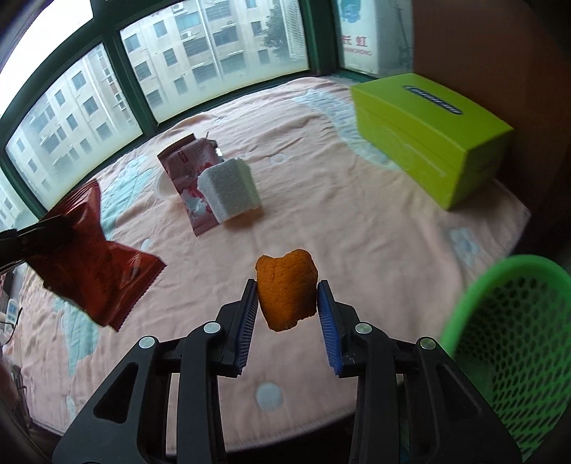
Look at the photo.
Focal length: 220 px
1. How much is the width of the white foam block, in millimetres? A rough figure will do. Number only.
59
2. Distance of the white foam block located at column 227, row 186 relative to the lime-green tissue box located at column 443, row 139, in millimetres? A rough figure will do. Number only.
236
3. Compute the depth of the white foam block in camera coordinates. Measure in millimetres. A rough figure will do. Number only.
236
